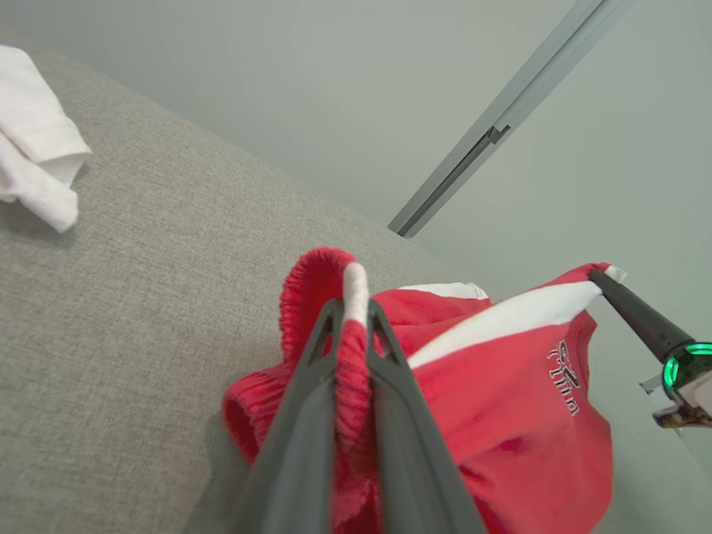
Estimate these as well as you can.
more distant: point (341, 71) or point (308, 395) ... point (341, 71)
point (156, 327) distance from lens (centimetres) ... 14.8
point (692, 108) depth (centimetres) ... 59.0
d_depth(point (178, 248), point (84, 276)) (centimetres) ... 3.9
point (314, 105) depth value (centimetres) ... 55.9
